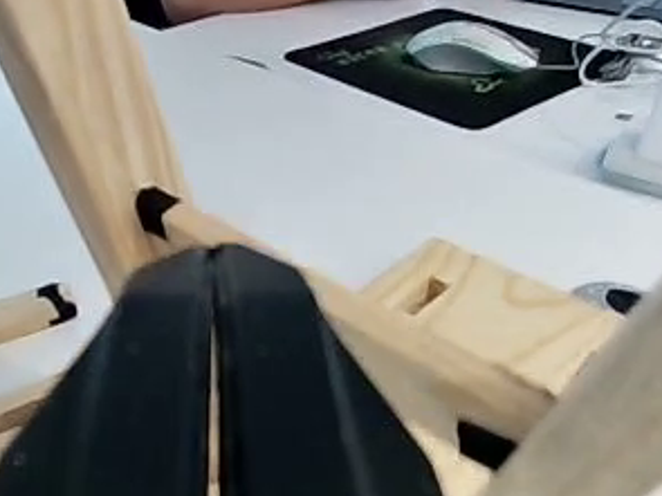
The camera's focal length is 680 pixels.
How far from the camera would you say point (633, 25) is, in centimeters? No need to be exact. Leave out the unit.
85
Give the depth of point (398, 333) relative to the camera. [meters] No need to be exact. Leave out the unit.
0.15
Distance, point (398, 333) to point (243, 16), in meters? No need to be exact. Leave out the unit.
0.76
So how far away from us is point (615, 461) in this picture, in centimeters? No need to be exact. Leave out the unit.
13
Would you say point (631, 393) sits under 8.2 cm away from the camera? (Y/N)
N
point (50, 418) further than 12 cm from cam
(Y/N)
N
